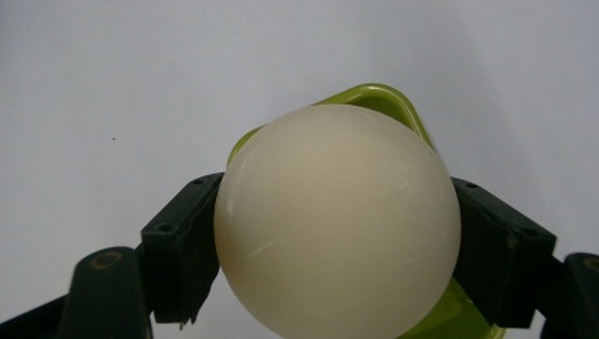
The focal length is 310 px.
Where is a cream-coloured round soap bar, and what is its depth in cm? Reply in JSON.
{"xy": [338, 211], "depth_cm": 7.3}
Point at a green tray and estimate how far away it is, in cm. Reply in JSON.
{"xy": [454, 321], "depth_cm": 14.2}
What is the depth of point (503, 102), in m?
0.172
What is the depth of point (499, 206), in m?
0.076
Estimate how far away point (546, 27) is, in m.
0.176
